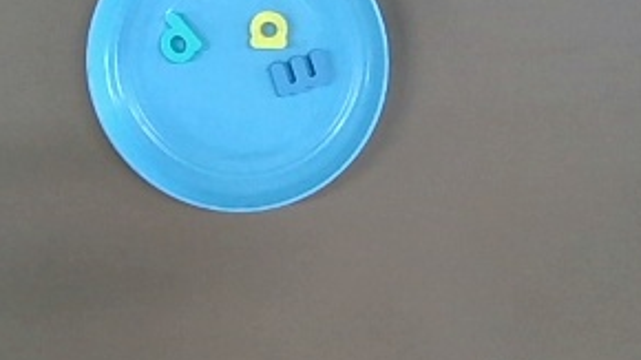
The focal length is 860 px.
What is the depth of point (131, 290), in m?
0.605
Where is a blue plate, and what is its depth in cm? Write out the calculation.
Position in the image: (233, 126)
Edge pixels: (87, 61), (387, 61)
Span in pixels = 387 - 87 = 300 px
True span ≈ 19.7 cm
Depth = focal length · true span / span in pixels = 860 · 19.7 / 300 = 56.5 cm
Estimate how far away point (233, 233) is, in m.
0.597
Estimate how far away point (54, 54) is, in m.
0.587
